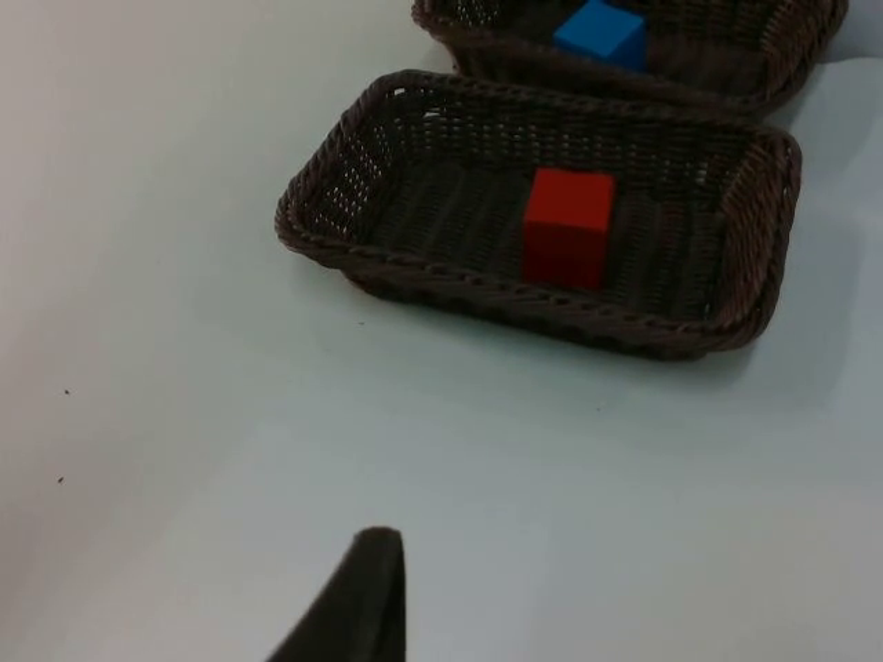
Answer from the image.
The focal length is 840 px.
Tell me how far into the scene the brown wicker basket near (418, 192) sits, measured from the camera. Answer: 58.9 centimetres.
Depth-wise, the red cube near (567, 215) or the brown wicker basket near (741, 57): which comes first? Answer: The red cube.
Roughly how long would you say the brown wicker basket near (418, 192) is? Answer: 29.1 centimetres.
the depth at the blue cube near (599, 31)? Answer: 61.0 centimetres.
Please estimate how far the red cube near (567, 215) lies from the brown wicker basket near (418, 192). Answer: 13.7 centimetres.
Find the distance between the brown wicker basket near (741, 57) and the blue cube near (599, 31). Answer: 13.3 centimetres.
